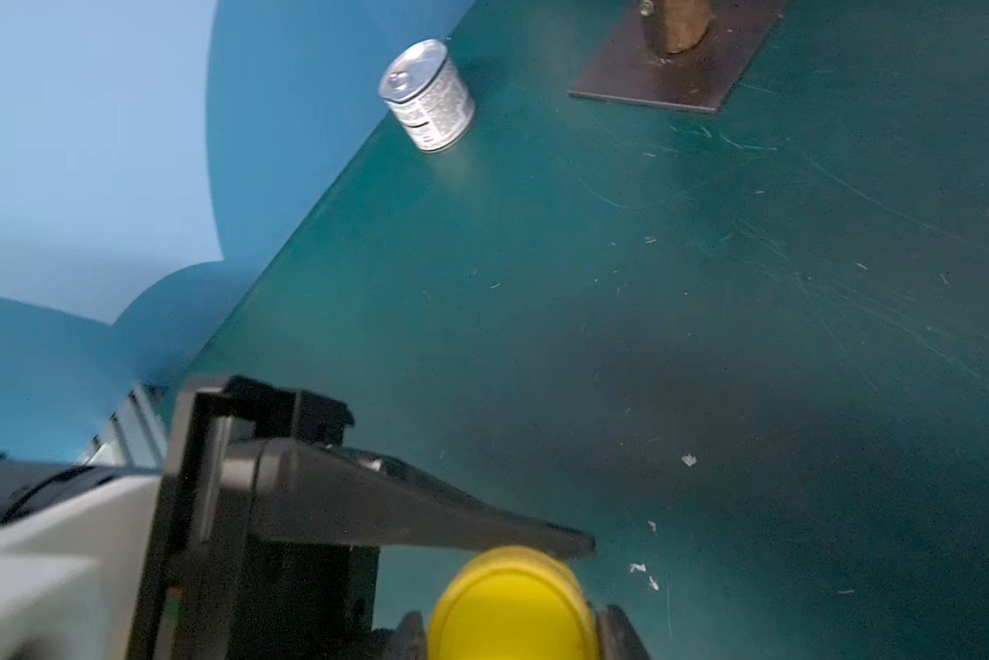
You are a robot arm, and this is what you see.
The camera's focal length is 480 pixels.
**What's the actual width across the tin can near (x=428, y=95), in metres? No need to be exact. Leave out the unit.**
0.07

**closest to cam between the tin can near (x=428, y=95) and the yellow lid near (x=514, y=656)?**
yellow lid

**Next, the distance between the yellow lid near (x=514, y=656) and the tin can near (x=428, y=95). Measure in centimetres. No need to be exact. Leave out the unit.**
47

